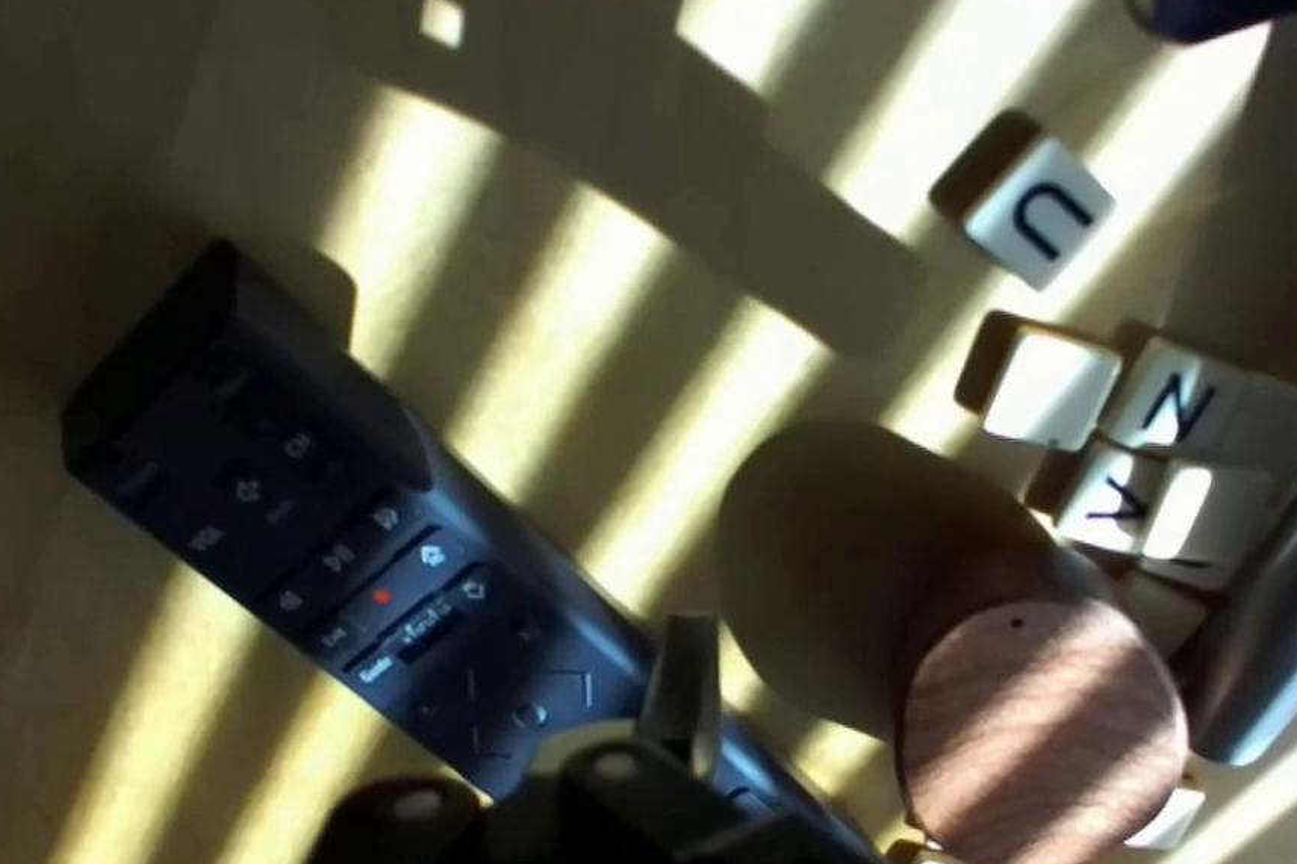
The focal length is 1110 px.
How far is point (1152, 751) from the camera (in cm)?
20.5
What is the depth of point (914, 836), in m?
0.254
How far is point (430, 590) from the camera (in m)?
0.182
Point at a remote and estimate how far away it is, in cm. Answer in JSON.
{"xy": [239, 438], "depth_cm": 16.7}
